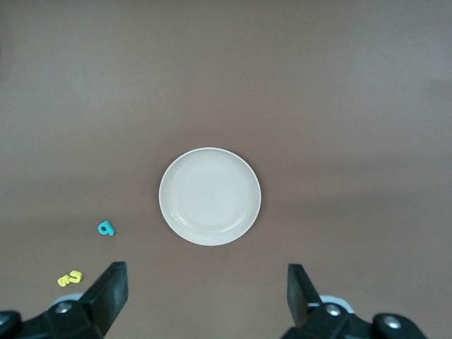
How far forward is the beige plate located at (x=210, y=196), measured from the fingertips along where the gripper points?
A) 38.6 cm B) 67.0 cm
A)
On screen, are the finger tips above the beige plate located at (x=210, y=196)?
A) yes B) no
B)
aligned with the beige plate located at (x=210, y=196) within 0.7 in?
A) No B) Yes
A)
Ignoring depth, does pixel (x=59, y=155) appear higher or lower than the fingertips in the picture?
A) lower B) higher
B)
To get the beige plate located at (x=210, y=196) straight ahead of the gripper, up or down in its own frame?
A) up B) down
B)
